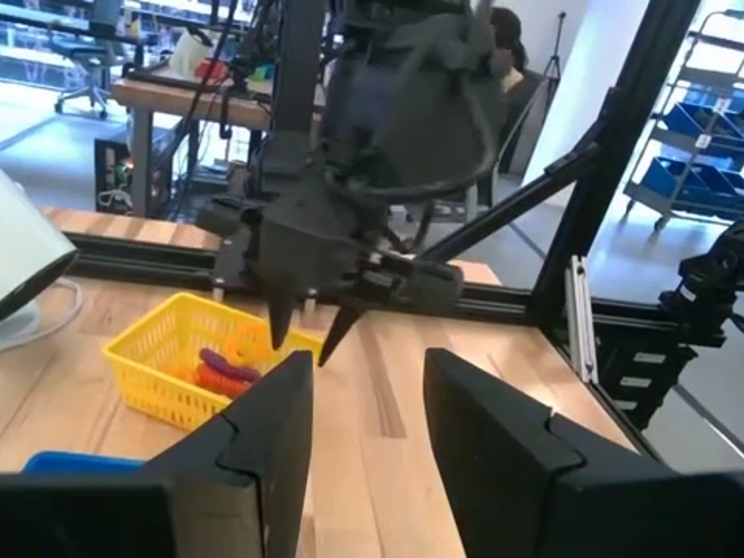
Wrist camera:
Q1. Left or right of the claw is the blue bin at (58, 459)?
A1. Left.

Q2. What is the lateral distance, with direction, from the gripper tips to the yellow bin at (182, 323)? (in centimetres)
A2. 14.9 centimetres to the left.

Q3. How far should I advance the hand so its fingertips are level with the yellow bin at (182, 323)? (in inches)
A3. 13.1 inches.

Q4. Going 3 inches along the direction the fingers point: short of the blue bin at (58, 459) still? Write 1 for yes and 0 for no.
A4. 1

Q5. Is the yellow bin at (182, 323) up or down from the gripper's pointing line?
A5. Down.

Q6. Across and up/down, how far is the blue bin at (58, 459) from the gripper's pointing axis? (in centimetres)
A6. 16.6 centimetres to the left; 13.8 centimetres down.

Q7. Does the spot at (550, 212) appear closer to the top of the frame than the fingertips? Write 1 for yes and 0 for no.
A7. 1.

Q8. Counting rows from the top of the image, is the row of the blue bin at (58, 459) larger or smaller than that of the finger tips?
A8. Larger.

